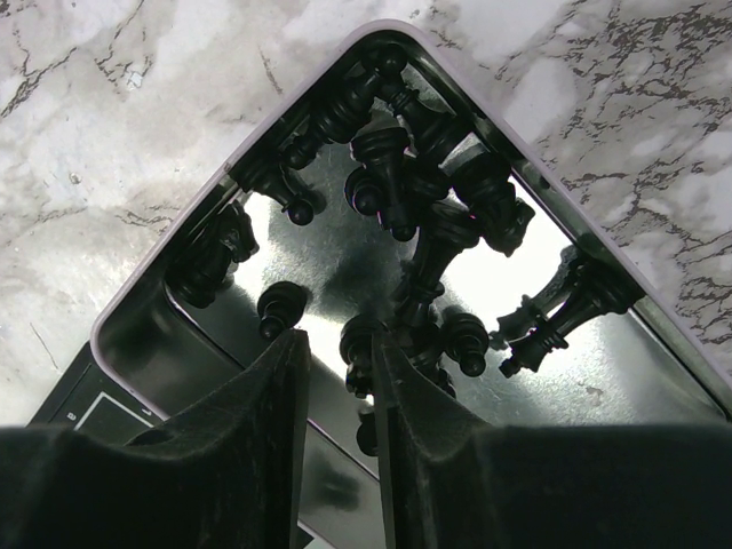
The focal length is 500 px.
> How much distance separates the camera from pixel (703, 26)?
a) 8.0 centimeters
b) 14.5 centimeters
b)
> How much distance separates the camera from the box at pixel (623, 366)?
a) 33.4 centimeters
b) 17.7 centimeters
b)
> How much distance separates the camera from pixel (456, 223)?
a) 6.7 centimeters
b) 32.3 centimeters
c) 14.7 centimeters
c)
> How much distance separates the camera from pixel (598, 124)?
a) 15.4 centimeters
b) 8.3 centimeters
a)
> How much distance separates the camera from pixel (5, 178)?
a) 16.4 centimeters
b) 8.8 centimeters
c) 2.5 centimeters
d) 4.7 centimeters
a)
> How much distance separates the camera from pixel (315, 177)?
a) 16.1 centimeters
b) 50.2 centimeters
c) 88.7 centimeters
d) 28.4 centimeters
a)
